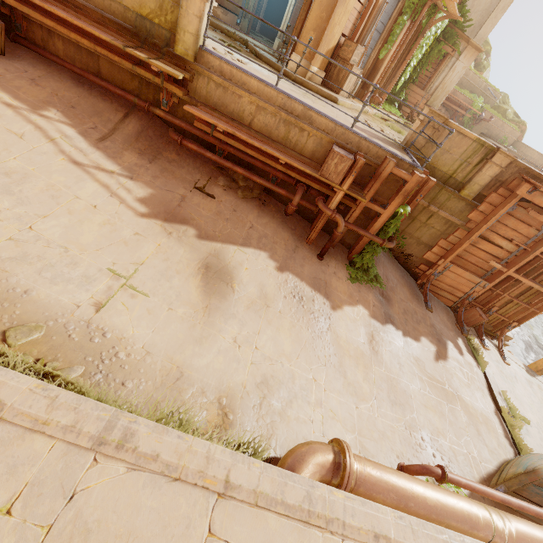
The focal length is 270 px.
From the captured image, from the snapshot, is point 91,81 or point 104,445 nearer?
point 104,445

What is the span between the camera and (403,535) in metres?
2.75

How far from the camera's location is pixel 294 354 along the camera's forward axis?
558 cm

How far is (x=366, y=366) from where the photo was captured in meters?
6.44

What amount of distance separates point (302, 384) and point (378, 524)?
2.58 metres

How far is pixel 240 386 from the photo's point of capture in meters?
4.50

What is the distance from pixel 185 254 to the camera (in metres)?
5.60

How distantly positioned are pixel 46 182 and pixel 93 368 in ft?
11.9

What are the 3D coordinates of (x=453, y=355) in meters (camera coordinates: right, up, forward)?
(5.64, -2.62, 8.41)

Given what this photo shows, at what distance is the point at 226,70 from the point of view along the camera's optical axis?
6.24m

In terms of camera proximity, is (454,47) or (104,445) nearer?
(104,445)

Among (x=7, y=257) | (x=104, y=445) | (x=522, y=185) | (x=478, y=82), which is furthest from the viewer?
(x=478, y=82)

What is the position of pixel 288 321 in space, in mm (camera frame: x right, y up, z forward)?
(364, -1093, 5980)

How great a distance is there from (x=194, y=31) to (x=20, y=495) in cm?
779

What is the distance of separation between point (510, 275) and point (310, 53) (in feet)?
34.3

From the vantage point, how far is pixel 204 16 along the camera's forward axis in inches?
225

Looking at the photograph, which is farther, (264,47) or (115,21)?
(264,47)

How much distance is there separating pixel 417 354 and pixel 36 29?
12633mm

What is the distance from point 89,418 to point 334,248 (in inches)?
278

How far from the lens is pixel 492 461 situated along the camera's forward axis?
6.31m

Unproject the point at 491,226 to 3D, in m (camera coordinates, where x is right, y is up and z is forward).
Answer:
(7.25, 1.47, 8.95)

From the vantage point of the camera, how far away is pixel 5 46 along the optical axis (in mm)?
6211

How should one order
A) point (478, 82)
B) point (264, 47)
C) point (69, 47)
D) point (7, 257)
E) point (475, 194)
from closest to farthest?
point (7, 257), point (69, 47), point (475, 194), point (264, 47), point (478, 82)
